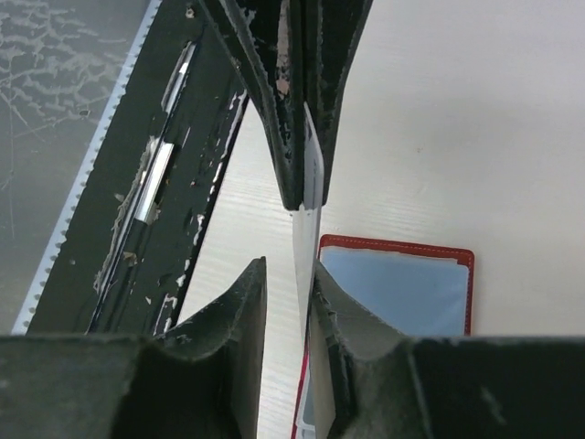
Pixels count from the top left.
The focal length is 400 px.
- Which is nearer in depth, the surface at (57, 405) or the surface at (450, 99)?
a) the surface at (57, 405) b) the surface at (450, 99)
- a)
- Is the surface at (583, 26) more distant from the camera than 0.2 m?
a) No b) Yes
- b)
- Which one is less deep in the scene, the surface at (335, 77) or the surface at (170, 283)?
a) the surface at (335, 77) b) the surface at (170, 283)
- a)
- What depth does the camera see the surface at (51, 308) at?
a) 0.563 m b) 0.306 m
- b)
- What's the distance from my viewpoint to the surface at (236, 141)?
a) 0.324 m b) 0.929 m c) 0.654 m d) 0.460 m
- a)
- Compute the norm of the vector from the surface at (51, 308) to the surface at (583, 26).
a) 0.464 m b) 1.621 m c) 3.029 m d) 0.868 m
- a)
